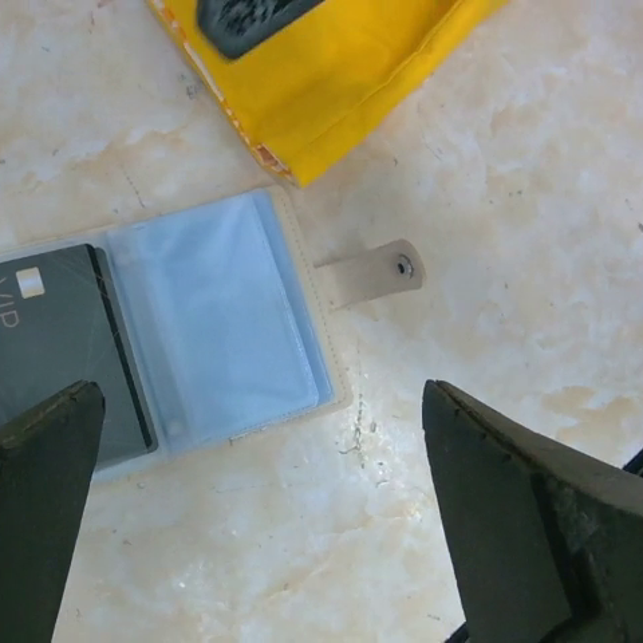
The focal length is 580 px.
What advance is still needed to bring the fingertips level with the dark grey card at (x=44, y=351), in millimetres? 52
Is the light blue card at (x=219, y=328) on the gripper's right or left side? left
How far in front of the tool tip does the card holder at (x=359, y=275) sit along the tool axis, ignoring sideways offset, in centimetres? 10.5
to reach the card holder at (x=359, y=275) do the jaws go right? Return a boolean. True
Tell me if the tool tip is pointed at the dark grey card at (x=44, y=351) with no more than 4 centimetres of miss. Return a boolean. False
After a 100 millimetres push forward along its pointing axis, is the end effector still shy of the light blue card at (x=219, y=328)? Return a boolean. False
